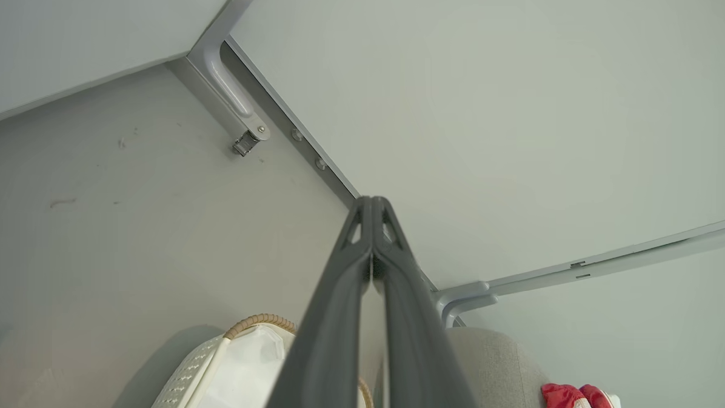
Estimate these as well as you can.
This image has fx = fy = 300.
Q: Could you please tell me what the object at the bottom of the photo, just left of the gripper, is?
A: It looks like a basket with a woven, rope-like rim.
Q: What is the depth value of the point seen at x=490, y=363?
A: 56.6 centimetres
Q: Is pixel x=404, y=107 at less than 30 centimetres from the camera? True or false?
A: False
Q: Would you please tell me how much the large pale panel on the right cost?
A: I'm sorry, but I can't tell its price from the photo.
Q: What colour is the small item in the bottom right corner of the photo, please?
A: It is mostly red, with some white.
